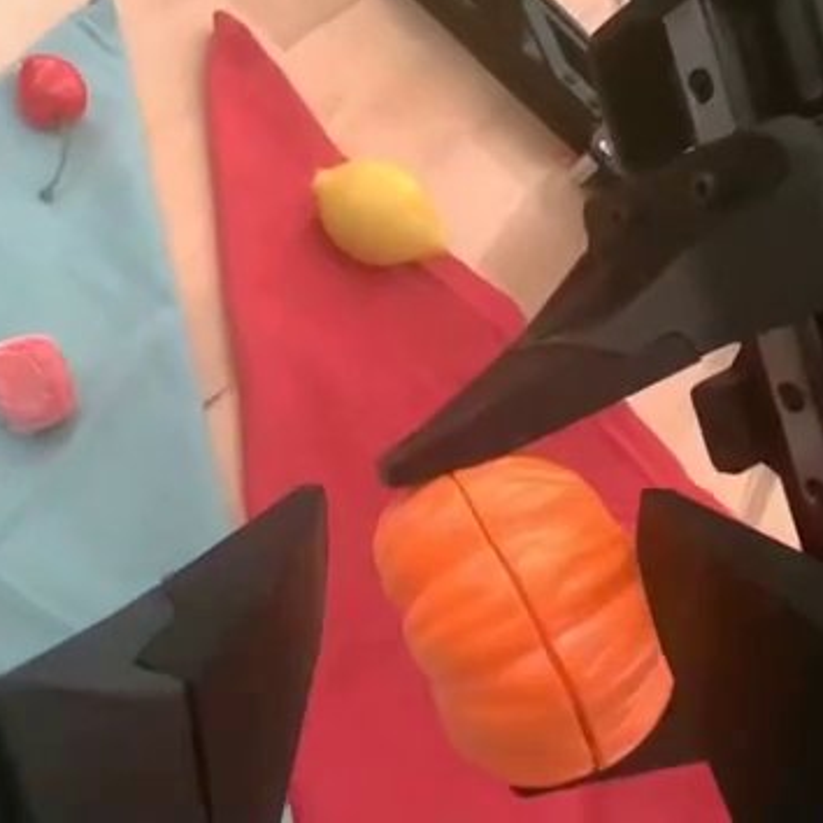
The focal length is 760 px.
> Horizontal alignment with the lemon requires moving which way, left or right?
Left
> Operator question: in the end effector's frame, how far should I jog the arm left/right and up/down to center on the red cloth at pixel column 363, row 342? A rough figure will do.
Left 2 centimetres, down 3 centimetres
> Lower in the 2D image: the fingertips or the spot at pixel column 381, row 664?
The spot at pixel column 381, row 664
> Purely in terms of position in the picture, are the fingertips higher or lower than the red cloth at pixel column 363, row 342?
Lower
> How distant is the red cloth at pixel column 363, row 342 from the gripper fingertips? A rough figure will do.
21 centimetres
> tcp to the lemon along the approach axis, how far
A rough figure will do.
22 centimetres
